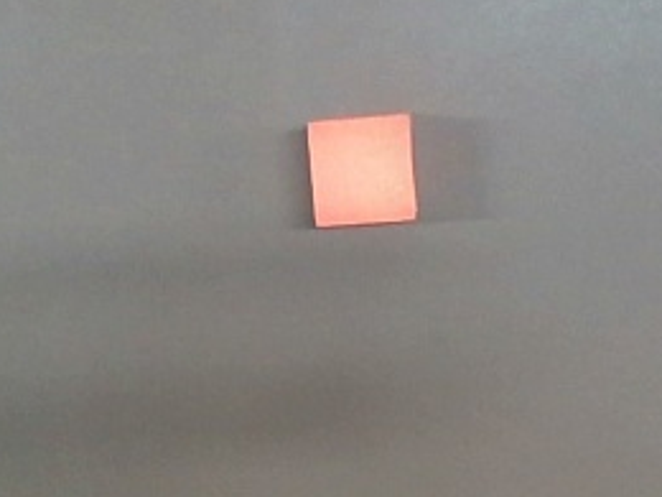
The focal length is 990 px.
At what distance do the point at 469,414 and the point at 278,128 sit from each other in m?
0.229

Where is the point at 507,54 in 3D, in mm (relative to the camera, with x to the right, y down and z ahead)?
(113, -123, 622)

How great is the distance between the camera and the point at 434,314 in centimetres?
65.6

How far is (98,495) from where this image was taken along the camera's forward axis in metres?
0.711

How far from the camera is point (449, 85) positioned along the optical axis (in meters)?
0.630

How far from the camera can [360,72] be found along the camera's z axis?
25.09 inches

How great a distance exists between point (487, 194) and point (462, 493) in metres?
0.208

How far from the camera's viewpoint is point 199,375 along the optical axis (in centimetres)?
68.6

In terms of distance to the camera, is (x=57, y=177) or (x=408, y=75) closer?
(x=408, y=75)

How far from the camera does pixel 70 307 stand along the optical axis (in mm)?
690

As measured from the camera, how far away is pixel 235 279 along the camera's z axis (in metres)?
0.671

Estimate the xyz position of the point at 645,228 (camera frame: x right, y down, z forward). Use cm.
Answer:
(20.6, -1.4, 62.7)

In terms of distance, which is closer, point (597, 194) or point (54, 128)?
point (597, 194)

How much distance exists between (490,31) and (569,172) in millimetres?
103

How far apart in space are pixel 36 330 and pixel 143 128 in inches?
6.24

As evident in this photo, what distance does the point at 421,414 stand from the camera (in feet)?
2.194

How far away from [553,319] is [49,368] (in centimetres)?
34.6

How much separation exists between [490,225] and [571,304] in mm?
76

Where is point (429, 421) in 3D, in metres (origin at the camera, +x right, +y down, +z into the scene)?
(0.068, 0.118, 0.669)

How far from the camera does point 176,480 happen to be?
0.701m
